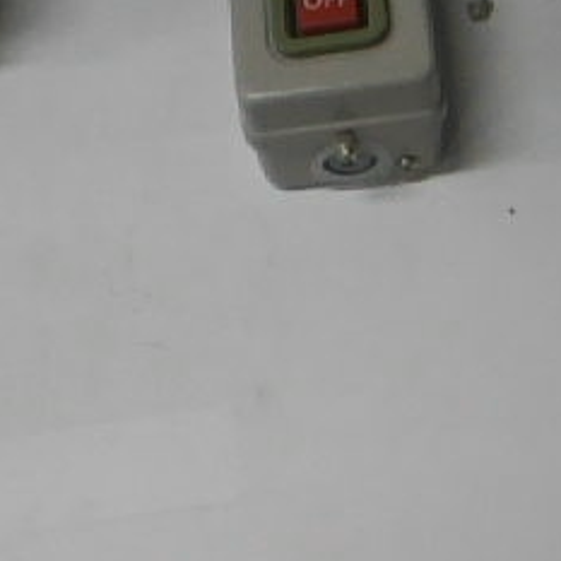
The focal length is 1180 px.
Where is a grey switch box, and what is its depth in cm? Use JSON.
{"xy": [343, 104], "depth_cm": 33.6}
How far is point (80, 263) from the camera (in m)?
0.376
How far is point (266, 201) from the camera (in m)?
0.380
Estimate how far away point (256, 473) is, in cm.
34.6
